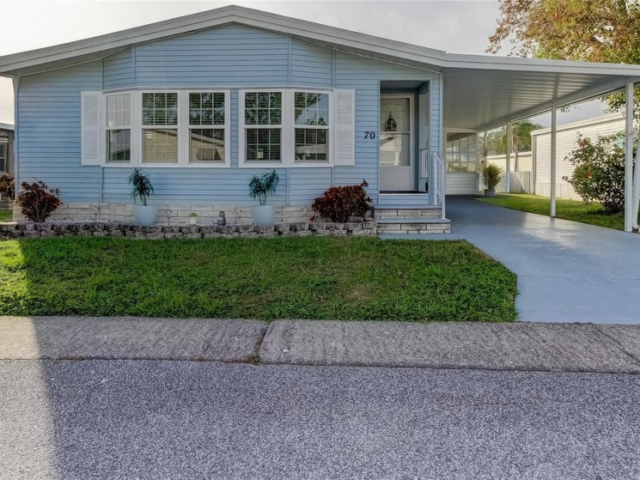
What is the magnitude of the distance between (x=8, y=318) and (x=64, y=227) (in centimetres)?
436

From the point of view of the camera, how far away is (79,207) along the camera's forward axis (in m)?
9.86

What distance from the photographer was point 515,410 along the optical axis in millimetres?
2836

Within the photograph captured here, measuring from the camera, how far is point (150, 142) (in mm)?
9352

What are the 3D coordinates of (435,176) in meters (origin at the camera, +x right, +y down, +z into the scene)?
(2.17, -1.19, 9.47)

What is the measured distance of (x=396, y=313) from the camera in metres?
4.72

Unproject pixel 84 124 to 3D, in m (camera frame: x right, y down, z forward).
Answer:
(-4.43, -2.19, 9.68)

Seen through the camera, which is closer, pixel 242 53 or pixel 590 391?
pixel 590 391

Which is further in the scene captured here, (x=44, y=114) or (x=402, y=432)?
(x=44, y=114)

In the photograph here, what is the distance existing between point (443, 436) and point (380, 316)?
218cm

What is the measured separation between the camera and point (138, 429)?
2.65 meters

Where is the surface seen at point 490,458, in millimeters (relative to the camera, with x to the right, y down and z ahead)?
(786, 1012, 2337)

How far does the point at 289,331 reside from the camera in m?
4.33

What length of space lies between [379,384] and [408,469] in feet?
3.23

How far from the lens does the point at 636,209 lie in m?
9.39

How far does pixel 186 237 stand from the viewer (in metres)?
8.43

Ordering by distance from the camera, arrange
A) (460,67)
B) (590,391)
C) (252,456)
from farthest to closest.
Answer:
(460,67) > (590,391) > (252,456)

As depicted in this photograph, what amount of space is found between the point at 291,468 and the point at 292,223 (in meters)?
6.63

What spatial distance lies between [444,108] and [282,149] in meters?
7.30

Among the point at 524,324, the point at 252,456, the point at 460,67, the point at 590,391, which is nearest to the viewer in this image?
the point at 252,456

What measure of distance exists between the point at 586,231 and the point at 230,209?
6651 millimetres

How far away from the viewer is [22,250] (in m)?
7.28

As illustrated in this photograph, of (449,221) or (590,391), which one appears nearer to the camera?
(590,391)
